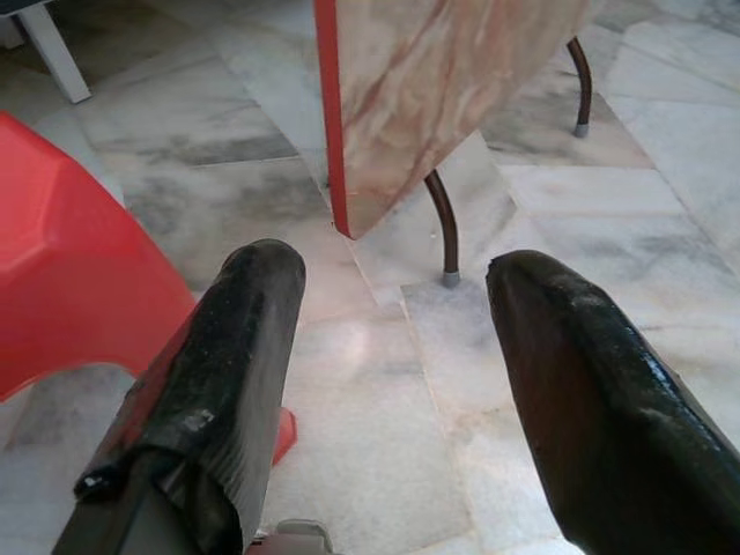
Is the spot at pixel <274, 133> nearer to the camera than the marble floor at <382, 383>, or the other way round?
The marble floor at <382, 383>
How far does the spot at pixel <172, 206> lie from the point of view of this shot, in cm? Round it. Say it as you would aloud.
Seventy-seven centimetres
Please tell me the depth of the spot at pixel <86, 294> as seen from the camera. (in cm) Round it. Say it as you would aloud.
Twenty-one centimetres
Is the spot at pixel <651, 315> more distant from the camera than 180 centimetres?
No
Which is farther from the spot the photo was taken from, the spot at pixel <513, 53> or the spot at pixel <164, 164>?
The spot at pixel <164, 164>
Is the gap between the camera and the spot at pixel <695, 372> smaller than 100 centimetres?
Yes
